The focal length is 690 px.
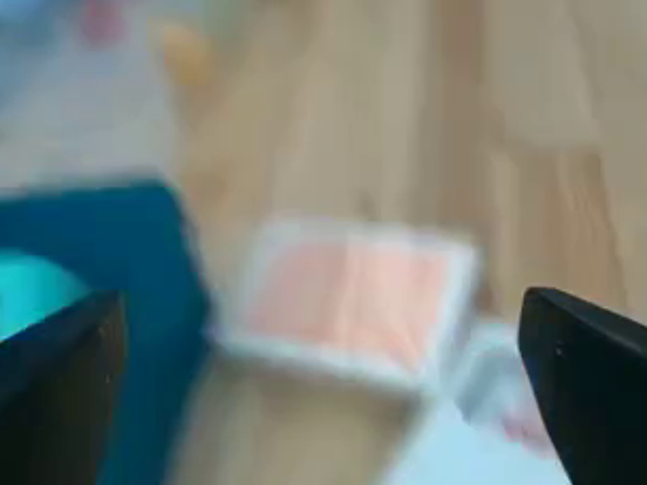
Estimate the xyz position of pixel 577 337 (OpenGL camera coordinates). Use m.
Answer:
(0.033, -0.012, -0.094)

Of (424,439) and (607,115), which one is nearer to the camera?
(424,439)

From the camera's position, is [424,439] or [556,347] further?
[424,439]

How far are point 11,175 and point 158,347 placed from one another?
9.80 inches

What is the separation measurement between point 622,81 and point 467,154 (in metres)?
0.083

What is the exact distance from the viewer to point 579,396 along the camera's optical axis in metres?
0.094

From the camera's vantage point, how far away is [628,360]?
0.276ft

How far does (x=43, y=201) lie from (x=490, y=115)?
0.216 meters

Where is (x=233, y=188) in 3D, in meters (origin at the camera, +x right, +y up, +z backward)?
(-0.049, 0.029, -0.363)

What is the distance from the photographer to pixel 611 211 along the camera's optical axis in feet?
0.940

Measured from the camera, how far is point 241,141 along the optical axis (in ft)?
1.278

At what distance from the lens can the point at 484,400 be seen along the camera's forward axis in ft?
0.732

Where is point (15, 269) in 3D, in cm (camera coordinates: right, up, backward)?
(-10.6, -0.9, -22.9)

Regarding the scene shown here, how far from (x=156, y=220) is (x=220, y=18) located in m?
0.220

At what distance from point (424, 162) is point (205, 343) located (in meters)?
0.136

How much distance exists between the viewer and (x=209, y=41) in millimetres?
431

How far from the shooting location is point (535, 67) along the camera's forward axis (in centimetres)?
36.3

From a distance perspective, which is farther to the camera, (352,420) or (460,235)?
(460,235)

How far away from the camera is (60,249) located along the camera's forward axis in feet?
0.989

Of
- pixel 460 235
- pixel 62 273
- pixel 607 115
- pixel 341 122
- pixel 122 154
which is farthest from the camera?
pixel 122 154

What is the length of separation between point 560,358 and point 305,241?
7.87 inches

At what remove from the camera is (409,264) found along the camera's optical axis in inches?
10.62

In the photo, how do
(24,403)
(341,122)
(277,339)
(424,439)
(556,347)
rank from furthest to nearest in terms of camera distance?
(341,122), (277,339), (424,439), (556,347), (24,403)
